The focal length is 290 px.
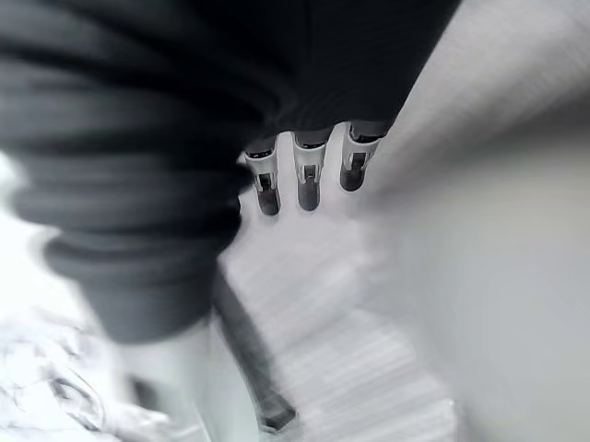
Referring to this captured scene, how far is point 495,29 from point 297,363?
789mm

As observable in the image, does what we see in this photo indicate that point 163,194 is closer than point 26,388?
Yes

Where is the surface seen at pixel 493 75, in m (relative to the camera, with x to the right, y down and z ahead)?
(0.368, -0.278, 0.502)

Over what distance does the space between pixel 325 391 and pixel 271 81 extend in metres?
0.779

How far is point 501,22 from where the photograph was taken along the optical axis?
19.16 inches

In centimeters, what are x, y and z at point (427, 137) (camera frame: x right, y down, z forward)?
(27.9, -18.6, 55.6)

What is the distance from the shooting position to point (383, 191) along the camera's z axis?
600 mm

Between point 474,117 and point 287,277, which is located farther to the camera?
point 287,277

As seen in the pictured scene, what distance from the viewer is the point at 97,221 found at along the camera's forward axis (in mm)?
66

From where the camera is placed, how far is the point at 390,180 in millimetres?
592

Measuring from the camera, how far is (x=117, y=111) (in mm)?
55

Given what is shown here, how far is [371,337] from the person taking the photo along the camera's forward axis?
651 millimetres

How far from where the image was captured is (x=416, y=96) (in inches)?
21.73

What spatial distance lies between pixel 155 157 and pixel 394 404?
762 mm

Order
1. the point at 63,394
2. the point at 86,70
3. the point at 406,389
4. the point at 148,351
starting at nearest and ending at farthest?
the point at 86,70, the point at 148,351, the point at 63,394, the point at 406,389

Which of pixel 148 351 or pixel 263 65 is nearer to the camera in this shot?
pixel 263 65

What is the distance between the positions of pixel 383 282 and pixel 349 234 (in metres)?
0.125

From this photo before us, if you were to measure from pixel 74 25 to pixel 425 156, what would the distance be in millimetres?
614

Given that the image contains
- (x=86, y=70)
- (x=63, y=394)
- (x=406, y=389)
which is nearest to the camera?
(x=86, y=70)

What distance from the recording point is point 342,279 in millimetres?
660

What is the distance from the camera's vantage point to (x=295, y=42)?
0.257 ft

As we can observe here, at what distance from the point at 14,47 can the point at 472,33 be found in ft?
2.216

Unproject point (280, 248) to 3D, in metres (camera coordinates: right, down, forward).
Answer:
(-0.001, 0.032, 0.713)
